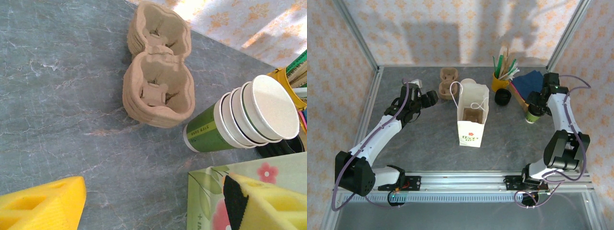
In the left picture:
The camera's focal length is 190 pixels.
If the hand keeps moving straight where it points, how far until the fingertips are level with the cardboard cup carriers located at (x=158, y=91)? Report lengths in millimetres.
About 235 millimetres
